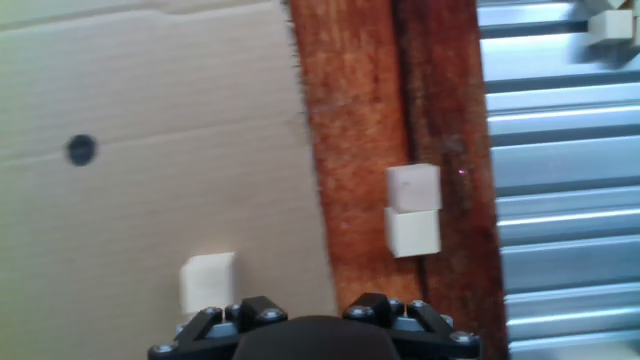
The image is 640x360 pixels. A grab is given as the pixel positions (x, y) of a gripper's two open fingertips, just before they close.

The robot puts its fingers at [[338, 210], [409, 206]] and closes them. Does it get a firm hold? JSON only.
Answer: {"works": false, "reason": "finger_hits_object"}

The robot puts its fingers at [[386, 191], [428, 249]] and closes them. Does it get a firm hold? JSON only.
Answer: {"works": false, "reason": "finger_hits_object"}

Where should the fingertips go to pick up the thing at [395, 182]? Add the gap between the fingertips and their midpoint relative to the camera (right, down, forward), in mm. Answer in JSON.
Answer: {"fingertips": [[372, 207], [443, 206]], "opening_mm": 53, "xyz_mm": [63, 23, 333]}

